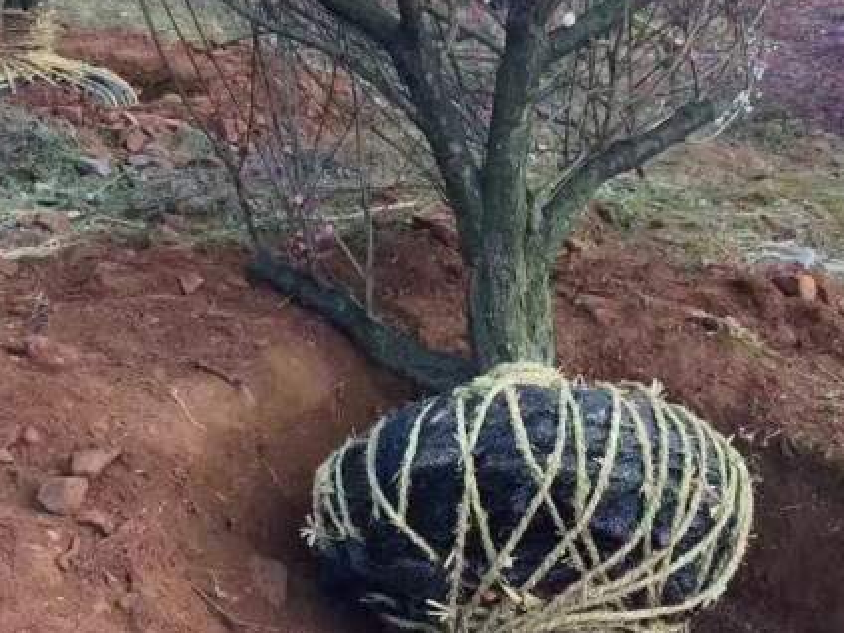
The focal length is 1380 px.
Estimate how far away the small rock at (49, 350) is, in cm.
299.0
